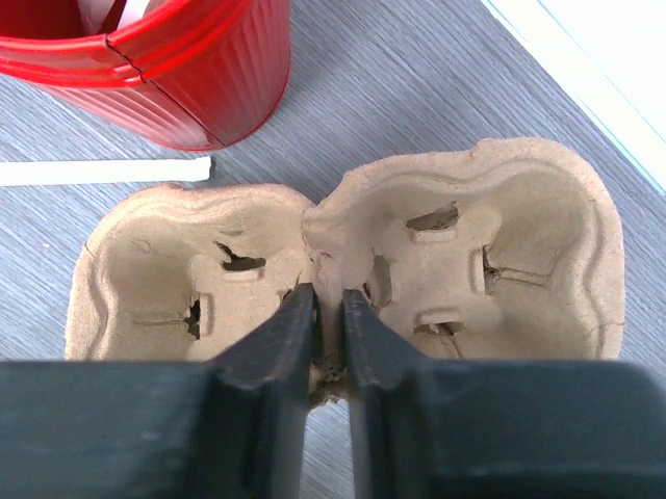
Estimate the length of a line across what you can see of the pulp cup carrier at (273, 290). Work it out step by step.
Real span ≈ 20.5 cm
Edge pixels: (68, 320), (622, 241)
Apparent span = √((622 - 68)² + (320 - 241)²) = 560 px
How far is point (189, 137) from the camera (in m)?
0.183
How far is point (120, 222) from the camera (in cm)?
15.7
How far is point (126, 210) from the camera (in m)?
0.156
